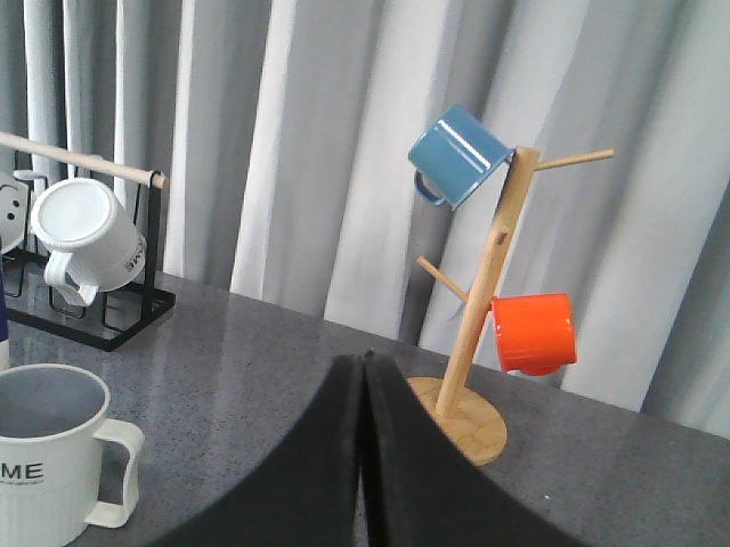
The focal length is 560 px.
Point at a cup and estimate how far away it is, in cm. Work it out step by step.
Location: (95, 244)
Edge pixels: (47, 190), (114, 289)
Apparent size = √((114 − 47)² + (289 − 190)²) = 120 px
Real size ≈ 11.6 cm
Depth = focal length × real size / apparent size = 560 × 11.6 / 120 = 54.1 cm
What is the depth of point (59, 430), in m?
0.394
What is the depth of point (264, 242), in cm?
73.2
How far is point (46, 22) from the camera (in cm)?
72.3
